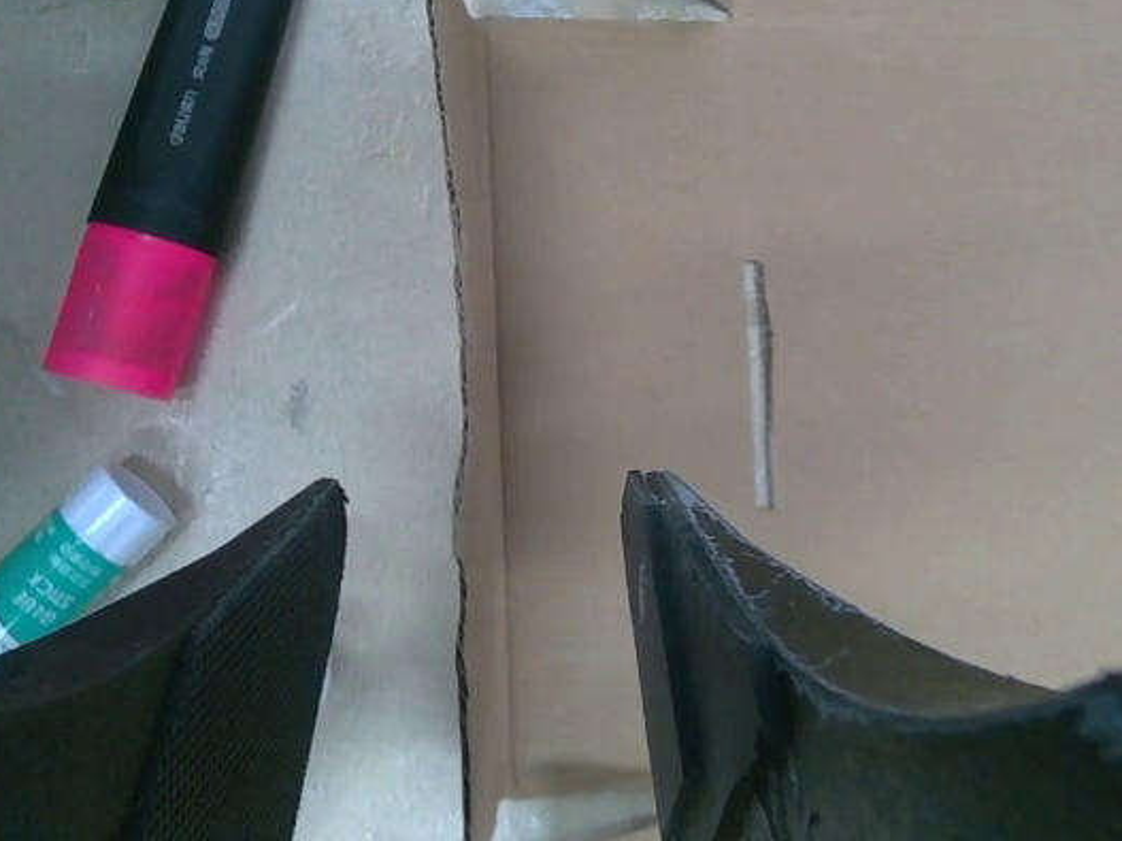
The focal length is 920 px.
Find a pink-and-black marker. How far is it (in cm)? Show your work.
Pixel: (165, 203)
Edges: (118, 140), (243, 178)
Size in the image = sqrt((243 - 118)^2 + (178 - 140)^2) = 131 px
Physical size: about 2.6 cm
Distance from the camera = focal length * physical size / size in the image = 920 * 2.6 / 131 = 18.3 cm
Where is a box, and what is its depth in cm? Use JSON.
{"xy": [1042, 122], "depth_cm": 24.0}
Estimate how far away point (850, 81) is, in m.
0.233
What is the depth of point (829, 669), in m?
0.074
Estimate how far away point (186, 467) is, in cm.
20.1
